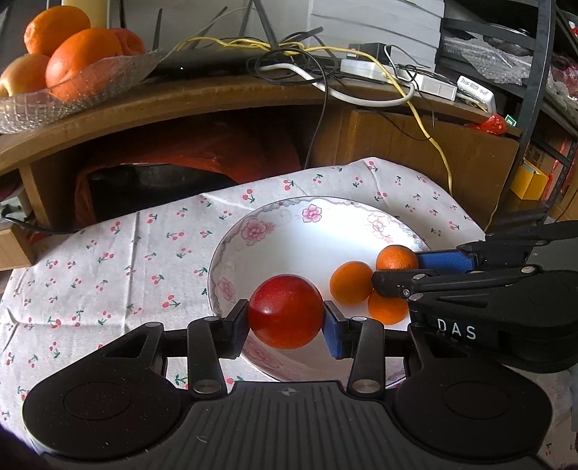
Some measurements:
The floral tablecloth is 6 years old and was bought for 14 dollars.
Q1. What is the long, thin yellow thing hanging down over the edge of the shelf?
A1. It looks like a yellow cable.

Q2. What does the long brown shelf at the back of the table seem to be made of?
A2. Wood

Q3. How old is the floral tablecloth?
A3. The floral tablecloth is 6 years old.

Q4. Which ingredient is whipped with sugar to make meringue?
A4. Egg whites

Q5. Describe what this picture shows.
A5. A black gripper is near a flower-patterned dish holding small orange fruits, with a shiny red round fruit in front, on a table with a floral cloth and a shelf of cables and more fruit behind it.

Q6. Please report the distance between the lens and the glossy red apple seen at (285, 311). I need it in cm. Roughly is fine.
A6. 12 cm

